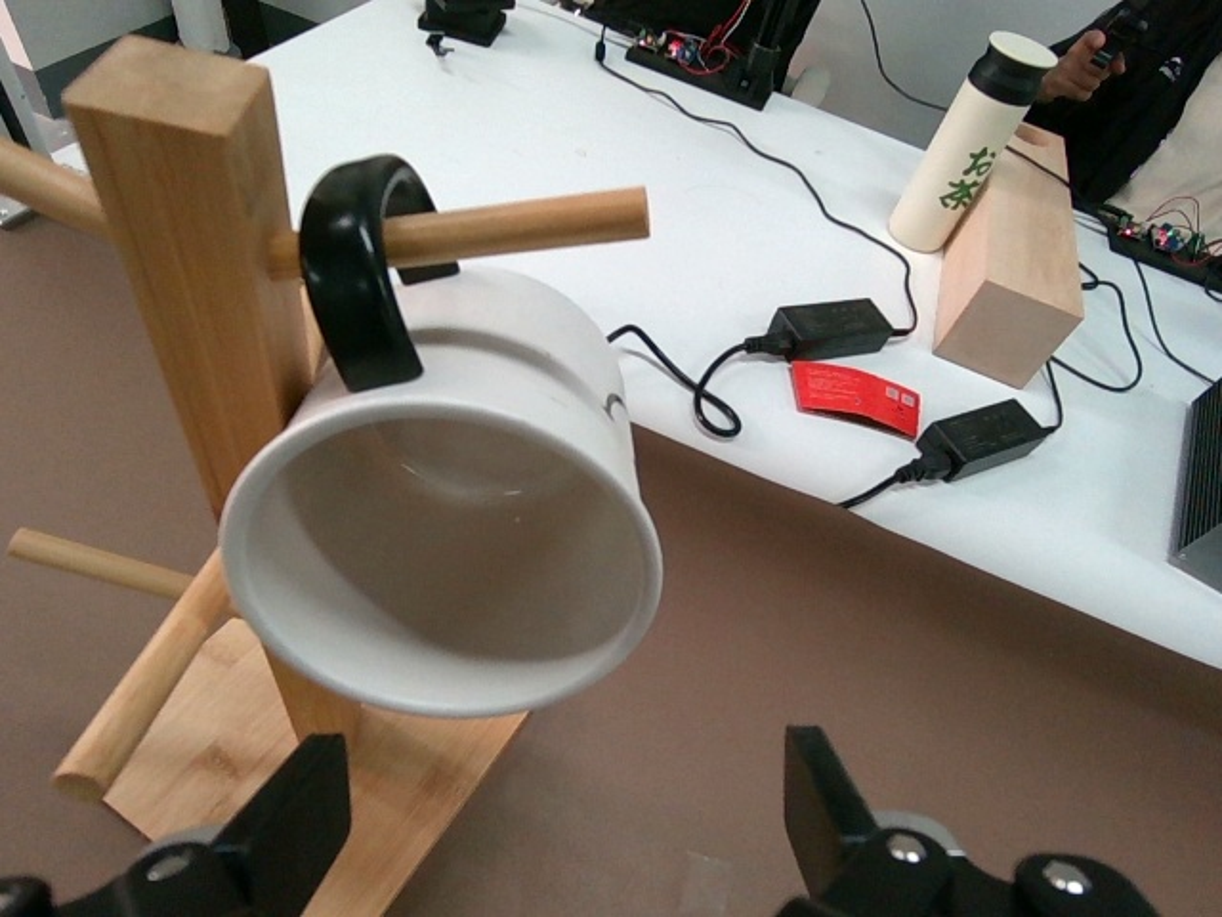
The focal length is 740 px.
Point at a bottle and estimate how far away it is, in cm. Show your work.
Pixel: (965, 142)
Endpoints: (940, 126), (996, 159)
Size in pixels = √((996 - 940)² + (159 - 126)²) = 65 px
True size ≈ 6.7 cm
Distance from the camera = focal length × true size / size in pixels = 740 × 6.7 / 65 = 76.3 cm
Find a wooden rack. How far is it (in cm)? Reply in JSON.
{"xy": [189, 287], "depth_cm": 14.7}
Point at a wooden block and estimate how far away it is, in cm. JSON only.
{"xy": [1005, 276], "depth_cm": 66.7}
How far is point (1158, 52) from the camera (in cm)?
101.1
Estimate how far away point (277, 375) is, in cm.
16.8
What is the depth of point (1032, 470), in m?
0.649
